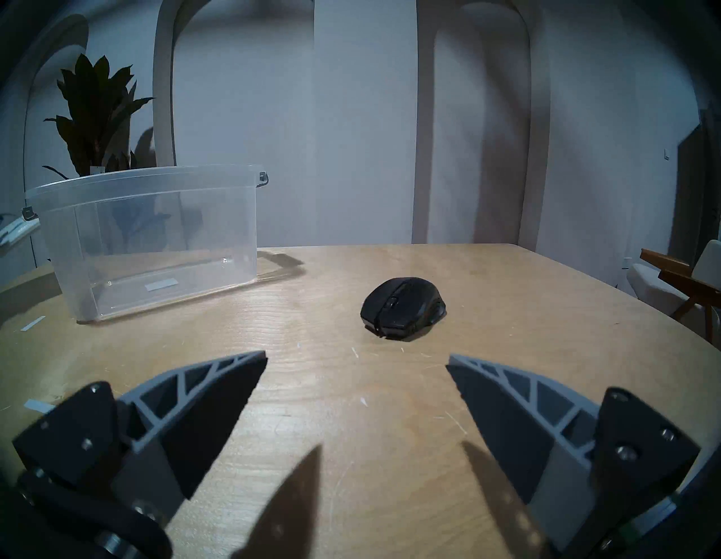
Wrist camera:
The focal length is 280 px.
estimated depth of the surface at column 350, row 447:
146mm
the surface at column 148, row 203 z-depth:
279mm
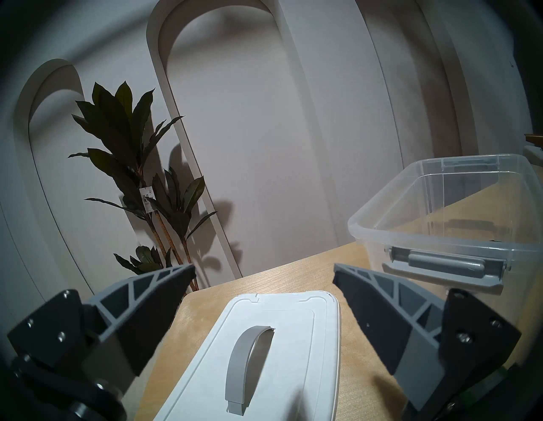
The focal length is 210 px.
estimated depth of the surface at column 384, row 341:
70mm
the surface at column 133, row 235 z-depth:
1436mm
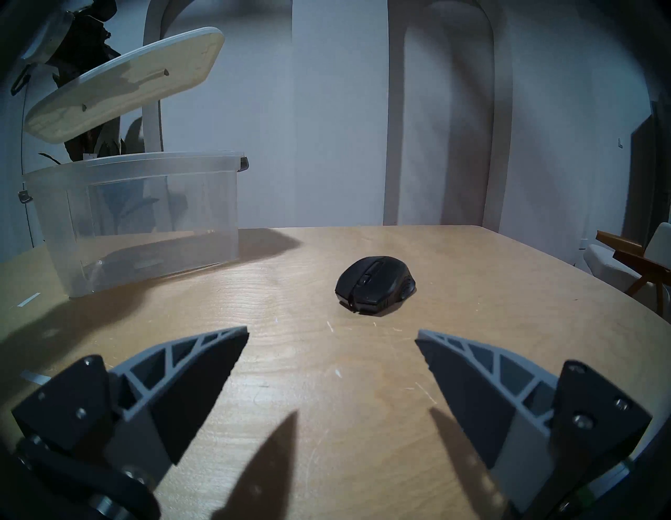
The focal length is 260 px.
estimated depth of the surface at column 267, row 450:
121mm
the surface at column 516, row 43 z-depth:
1205mm
